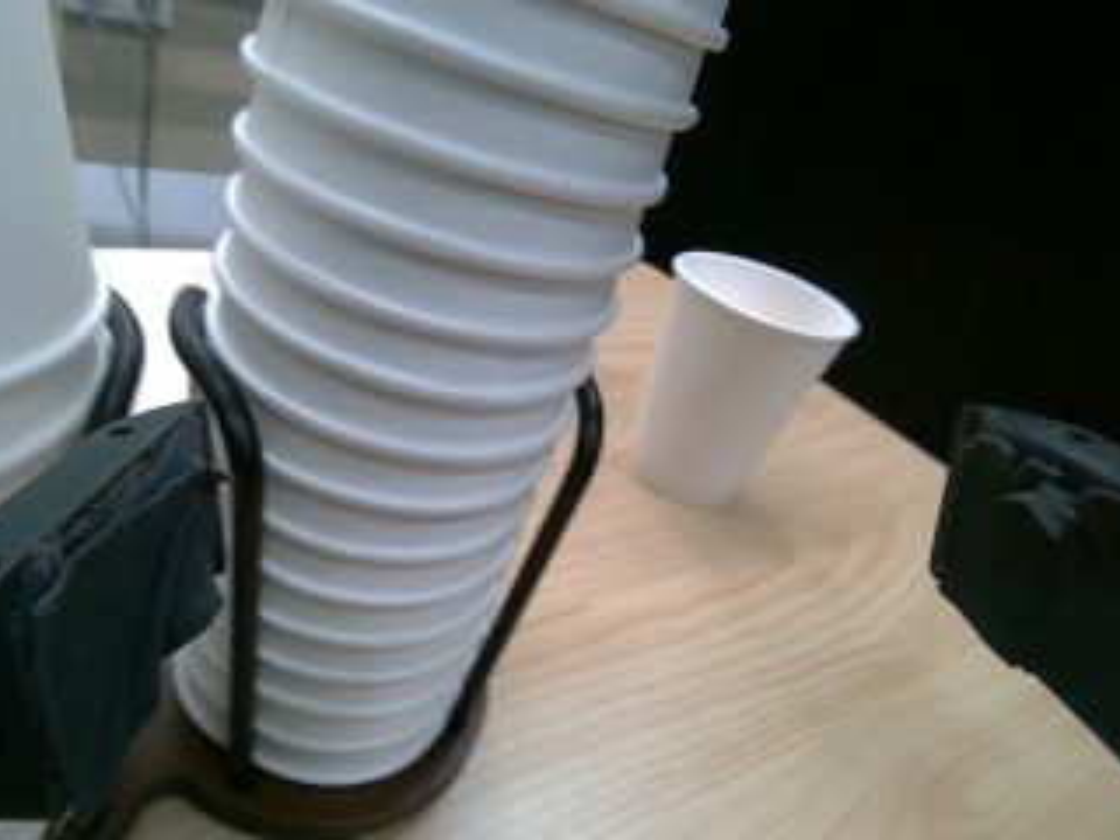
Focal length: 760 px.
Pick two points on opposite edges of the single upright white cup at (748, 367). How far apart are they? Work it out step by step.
True span ≈ 12.8 cm
Edges: (716, 507), (772, 268)
Span in the image = √((772 − 716)² + (507 − 268)²) = 245 px
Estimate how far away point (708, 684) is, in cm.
29.2
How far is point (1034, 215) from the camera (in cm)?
104.8
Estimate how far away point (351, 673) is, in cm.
18.4
